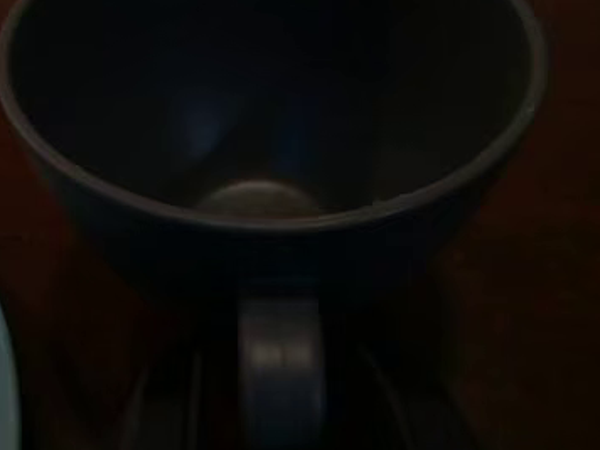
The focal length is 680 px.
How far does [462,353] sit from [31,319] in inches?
4.07

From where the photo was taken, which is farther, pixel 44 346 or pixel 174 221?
pixel 44 346

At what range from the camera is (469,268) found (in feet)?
0.58

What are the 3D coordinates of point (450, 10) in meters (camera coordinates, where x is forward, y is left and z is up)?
(0.140, -0.029, 0.041)

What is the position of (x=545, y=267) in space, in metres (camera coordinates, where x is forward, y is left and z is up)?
(0.179, -0.061, -0.011)

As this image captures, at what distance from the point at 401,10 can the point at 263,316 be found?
3.23 inches

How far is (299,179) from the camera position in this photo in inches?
6.88

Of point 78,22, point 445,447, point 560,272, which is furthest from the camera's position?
point 560,272

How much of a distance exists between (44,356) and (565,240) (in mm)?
135

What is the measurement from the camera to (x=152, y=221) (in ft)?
0.30

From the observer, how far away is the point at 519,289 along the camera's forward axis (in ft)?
0.57

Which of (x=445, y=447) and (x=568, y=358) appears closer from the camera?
(x=445, y=447)

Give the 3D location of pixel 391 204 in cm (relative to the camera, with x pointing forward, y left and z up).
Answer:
(9.2, -1.2, 0.3)

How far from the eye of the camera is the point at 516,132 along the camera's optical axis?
10.4 centimetres

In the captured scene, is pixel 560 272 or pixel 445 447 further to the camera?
pixel 560 272

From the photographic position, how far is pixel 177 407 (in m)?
0.09

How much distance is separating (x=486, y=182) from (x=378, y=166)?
0.197 ft

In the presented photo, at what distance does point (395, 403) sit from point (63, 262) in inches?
4.49

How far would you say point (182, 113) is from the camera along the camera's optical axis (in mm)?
165

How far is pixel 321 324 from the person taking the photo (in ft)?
0.35

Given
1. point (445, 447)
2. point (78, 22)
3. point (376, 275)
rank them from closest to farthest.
point (445, 447), point (376, 275), point (78, 22)

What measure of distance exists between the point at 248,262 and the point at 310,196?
0.08 meters

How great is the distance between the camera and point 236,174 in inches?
6.85
